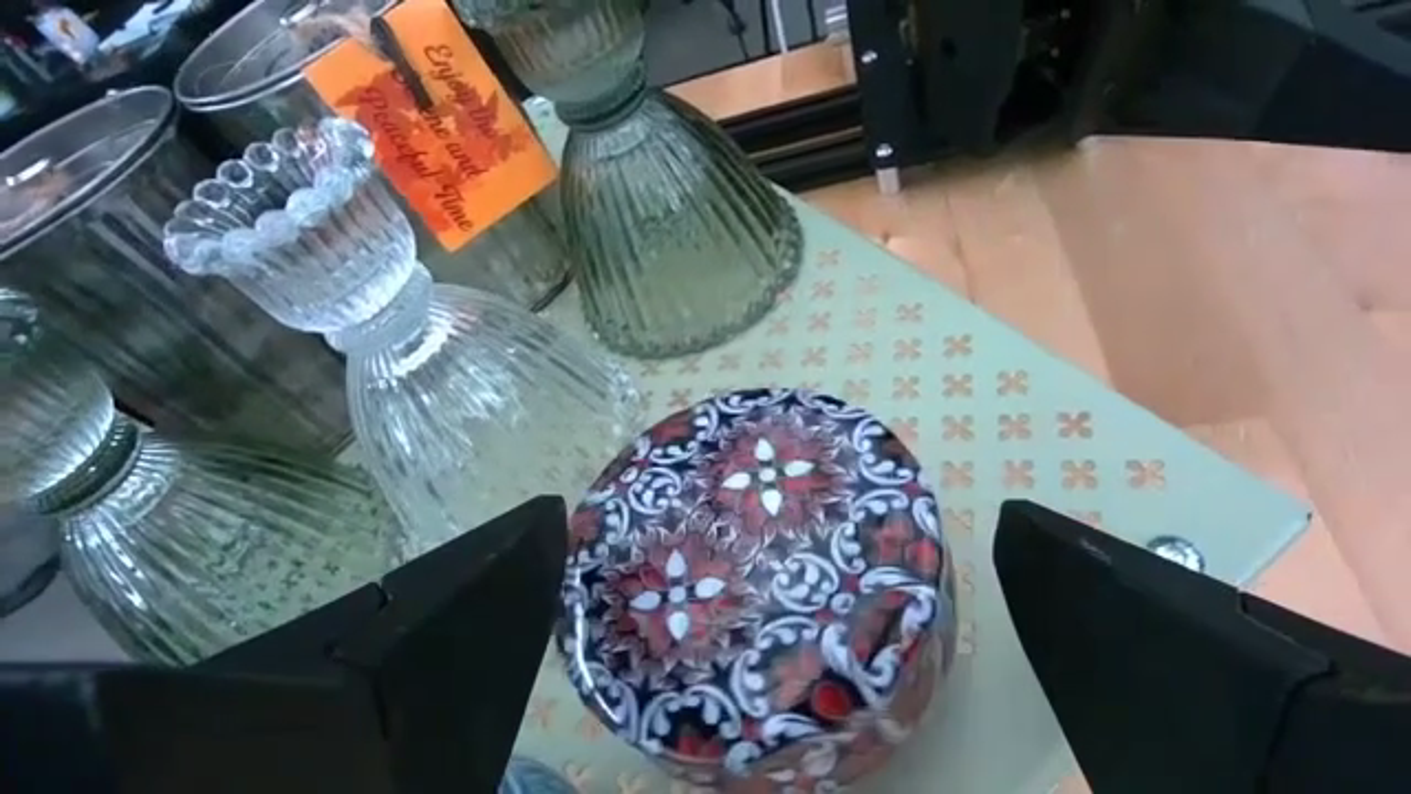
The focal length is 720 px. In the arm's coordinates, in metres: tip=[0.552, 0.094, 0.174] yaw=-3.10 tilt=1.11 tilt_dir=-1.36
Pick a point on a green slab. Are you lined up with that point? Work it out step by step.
Green slab: at (1004, 409)
Spot straight below the gripper: (778, 529)
Error right in the picture ≈ 0.043 m
Error up in the picture ≈ 0.040 m
Picture right, in the arm's axes = (cos(yaw), sin(yaw)) = (cos(-3.10), sin(-3.10)) = (-0.999, -0.042)
Picture up, in the arm's axes = (-sin(yaw), cos(yaw)) = (0.042, -0.999)
Move = error right · picture right + error up · picture up = 0.043 · (-0.999, -0.042) + 0.040 · (0.042, -0.999) = (-0.041, -0.042) m
New position = tip + move = (0.552, 0.094) + (-0.041, -0.042) = (0.511, 0.052) m
Length of the move = √((-0.041)² + (-0.042)²) = 0.059 m
Lined up (within 0.02 m)? 0.059 ≥ 0.02, so no
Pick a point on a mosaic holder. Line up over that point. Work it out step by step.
Mosaic holder: at (759, 578)
Spot straight below the gripper: (778, 529)
Error right in the picture ≈ -0.001 m
Error up in the picture ≈ -0.013 m
Picture right, in the arm's axes = (cos(yaw), sin(yaw)) = (cos(-3.10), sin(-3.10)) = (-0.999, -0.042)
Picture up, in the arm's axes = (-sin(yaw), cos(yaw)) = (0.042, -0.999)
Move = error right · picture right + error up · picture up = -0.001 · (-0.999, -0.042) + (-0.013) · (0.042, -0.999) = (0.000, 0.013) m
New position = tip + move = (0.552, 0.094) + (0.000, 0.013) = (0.552, 0.107) m
Length of the move = √(0.000² + 0.013²) = 0.013 m
Already lined up (within 0.02 m)? 0.013 < 0.02, so yes
